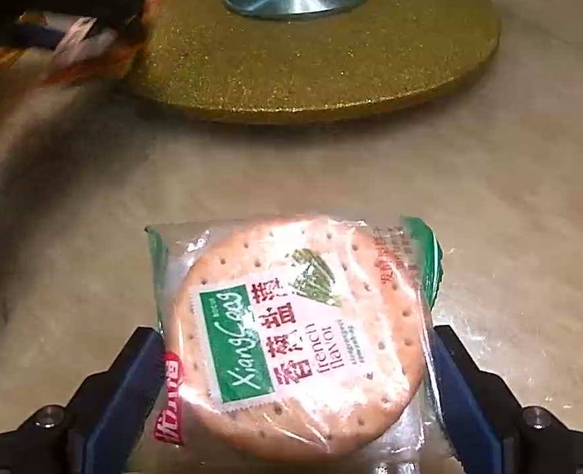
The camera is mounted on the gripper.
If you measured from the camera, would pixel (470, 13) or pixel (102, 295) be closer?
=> pixel (102, 295)
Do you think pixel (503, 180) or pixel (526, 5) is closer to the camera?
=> pixel (503, 180)
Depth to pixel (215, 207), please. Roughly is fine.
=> 201 mm
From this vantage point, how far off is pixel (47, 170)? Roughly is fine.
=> 231 mm
